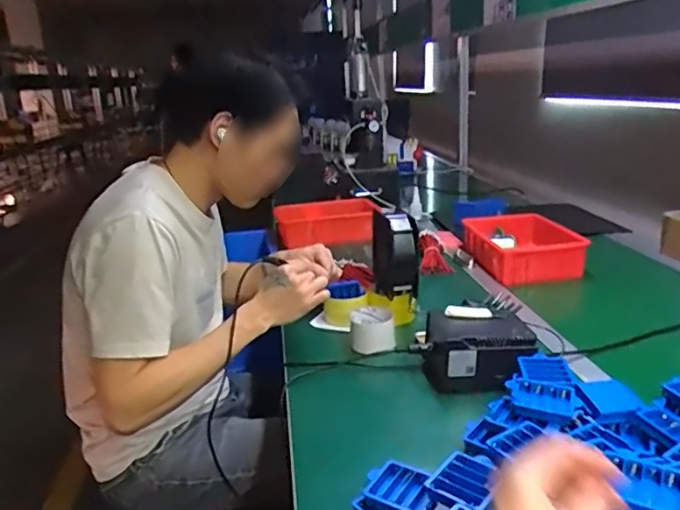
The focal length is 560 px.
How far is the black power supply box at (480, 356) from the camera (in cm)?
86.6
